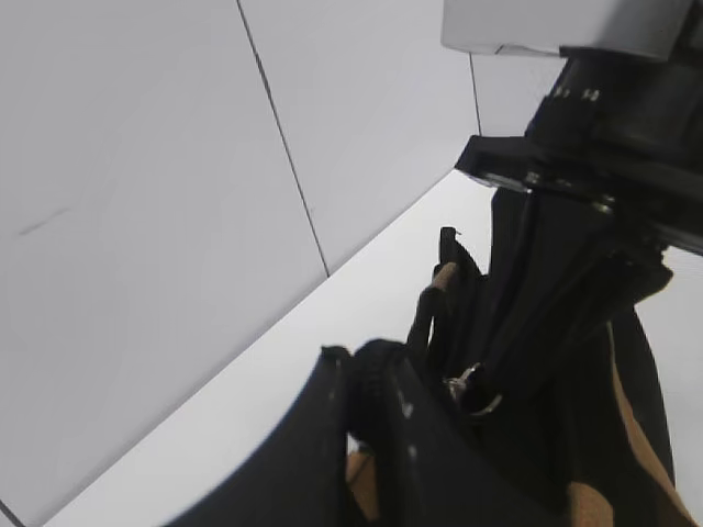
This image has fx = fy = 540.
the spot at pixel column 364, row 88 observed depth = 74.4 centimeters
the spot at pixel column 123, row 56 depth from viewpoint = 49.8 centimeters
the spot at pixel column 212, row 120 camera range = 57.6 centimeters
